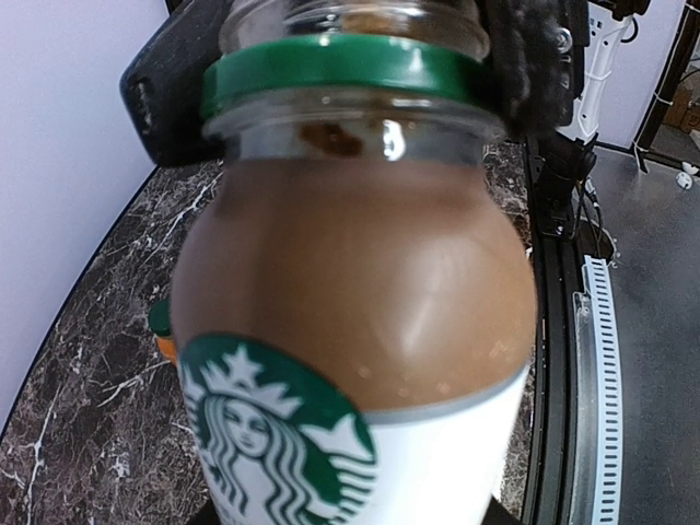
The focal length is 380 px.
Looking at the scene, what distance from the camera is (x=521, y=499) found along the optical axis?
1.029ft

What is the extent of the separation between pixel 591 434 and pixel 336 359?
456 mm

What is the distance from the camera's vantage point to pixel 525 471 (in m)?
0.33

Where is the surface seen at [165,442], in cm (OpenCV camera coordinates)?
(-20.9, 21.3, 38.0)

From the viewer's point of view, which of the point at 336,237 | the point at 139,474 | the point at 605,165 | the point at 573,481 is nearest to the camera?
the point at 336,237

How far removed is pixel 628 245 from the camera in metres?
0.49

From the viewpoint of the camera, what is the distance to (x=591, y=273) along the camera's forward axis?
466mm

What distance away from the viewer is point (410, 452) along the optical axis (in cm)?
4.7

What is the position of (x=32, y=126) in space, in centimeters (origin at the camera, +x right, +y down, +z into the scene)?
(-47.3, -21.1, 41.2)

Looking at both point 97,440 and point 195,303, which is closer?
point 195,303

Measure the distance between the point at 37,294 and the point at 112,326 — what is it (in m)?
0.16

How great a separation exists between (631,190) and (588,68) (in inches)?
13.91

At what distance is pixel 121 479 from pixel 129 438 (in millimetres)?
55

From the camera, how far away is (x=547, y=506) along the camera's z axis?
0.30 metres

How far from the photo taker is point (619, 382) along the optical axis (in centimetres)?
36.9

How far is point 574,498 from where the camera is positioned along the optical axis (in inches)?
11.83

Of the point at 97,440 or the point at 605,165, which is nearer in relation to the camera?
the point at 97,440

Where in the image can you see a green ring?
(339, 68)
